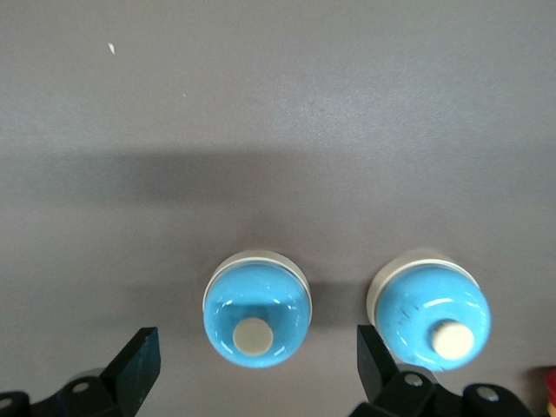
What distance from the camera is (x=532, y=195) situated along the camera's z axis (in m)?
0.190

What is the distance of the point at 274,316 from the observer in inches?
6.69

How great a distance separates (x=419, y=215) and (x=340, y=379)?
4.52 inches

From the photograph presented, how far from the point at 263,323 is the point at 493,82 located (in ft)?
0.577

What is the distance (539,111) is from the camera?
0.181 m

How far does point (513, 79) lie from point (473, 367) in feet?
0.565

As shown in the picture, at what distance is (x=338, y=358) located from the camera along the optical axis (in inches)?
8.34

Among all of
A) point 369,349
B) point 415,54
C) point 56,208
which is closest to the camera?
point 369,349

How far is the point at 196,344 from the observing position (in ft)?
0.697

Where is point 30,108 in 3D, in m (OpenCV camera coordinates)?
(-0.141, -0.058, 0.188)

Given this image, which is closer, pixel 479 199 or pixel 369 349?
pixel 369 349

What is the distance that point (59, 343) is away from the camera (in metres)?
0.214

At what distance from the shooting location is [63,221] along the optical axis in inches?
7.86

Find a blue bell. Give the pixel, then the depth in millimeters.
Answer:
[256, 311], 169 millimeters

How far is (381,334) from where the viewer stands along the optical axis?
0.185 meters

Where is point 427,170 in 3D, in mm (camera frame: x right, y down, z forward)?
(83, -22, 189)

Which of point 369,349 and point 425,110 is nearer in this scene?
point 369,349

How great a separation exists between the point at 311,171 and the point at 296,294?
0.068 m
